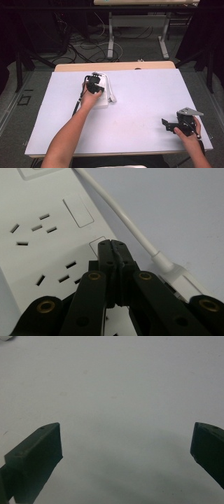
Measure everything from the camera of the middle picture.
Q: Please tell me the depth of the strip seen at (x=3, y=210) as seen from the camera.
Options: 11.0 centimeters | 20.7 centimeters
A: 11.0 centimeters
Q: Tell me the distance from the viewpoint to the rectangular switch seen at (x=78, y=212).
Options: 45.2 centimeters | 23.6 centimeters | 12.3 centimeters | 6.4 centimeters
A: 12.3 centimeters
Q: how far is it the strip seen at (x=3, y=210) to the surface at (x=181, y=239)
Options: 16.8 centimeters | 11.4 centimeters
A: 16.8 centimeters
